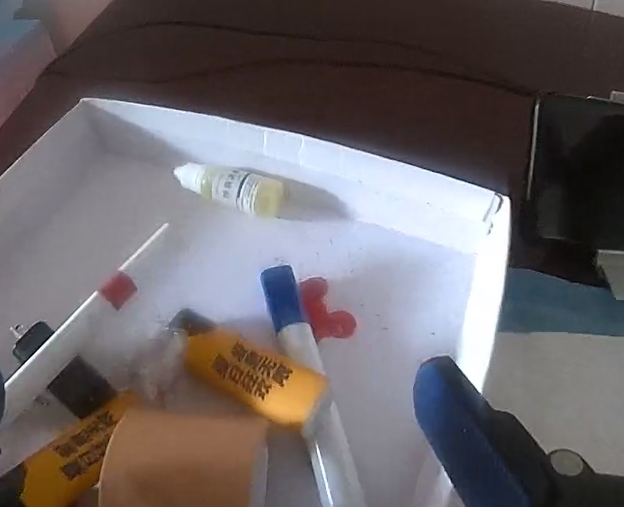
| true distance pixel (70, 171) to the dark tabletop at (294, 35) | 7.9 in |
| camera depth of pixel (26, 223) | 8.9 in |
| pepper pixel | not in frame |
